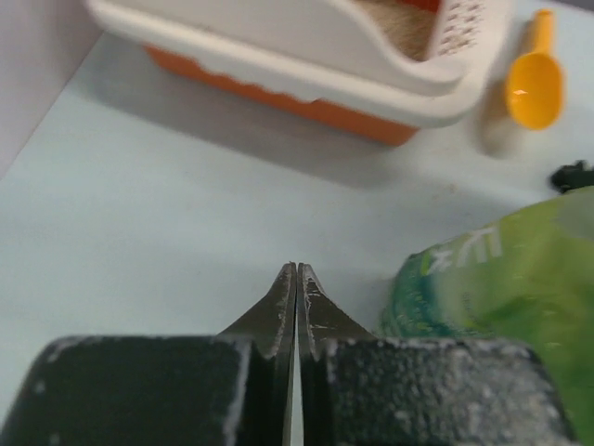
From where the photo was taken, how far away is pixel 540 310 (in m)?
0.167

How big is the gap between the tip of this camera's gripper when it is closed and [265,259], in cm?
22.4

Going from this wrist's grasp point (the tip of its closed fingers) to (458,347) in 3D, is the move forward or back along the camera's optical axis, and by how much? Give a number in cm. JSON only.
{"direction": "back", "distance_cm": 11.5}

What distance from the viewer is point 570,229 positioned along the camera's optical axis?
0.164 metres

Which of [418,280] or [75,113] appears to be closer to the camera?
[418,280]

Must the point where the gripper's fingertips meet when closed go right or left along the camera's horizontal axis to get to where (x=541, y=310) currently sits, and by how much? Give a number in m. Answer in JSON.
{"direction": "right", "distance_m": 0.114}

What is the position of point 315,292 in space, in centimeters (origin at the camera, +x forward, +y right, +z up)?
(11.5, 0.5, -2.1)

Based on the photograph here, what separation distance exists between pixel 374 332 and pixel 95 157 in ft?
1.140

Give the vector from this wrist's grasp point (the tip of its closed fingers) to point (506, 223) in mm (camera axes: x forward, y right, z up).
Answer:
(45, 113, 19)

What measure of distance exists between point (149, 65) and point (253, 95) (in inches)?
5.58

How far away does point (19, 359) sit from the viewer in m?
0.325

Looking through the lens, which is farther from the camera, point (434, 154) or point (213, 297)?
point (434, 154)

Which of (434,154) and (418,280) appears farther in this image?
(434,154)

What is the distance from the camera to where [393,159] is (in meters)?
0.416

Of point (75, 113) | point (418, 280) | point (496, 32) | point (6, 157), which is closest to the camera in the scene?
point (418, 280)

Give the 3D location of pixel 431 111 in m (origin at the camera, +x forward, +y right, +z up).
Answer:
(0.305, 0.111, 0.096)

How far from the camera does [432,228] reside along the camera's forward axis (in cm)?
39.2

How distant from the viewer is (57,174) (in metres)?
0.382

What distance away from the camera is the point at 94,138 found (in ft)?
1.309

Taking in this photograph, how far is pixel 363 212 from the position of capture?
0.394m

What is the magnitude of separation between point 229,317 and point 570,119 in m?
0.473

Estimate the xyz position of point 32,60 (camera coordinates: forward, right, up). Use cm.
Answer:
(36.6, -27.3, 16.8)

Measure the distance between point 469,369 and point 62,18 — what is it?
502mm

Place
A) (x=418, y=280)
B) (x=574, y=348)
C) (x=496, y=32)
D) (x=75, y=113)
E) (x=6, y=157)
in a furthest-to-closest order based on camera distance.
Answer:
(x=75, y=113) > (x=6, y=157) > (x=496, y=32) > (x=418, y=280) > (x=574, y=348)

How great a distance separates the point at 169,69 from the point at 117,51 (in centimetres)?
7.9

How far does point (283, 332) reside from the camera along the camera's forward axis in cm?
8.6

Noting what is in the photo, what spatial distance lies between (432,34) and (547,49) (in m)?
0.137
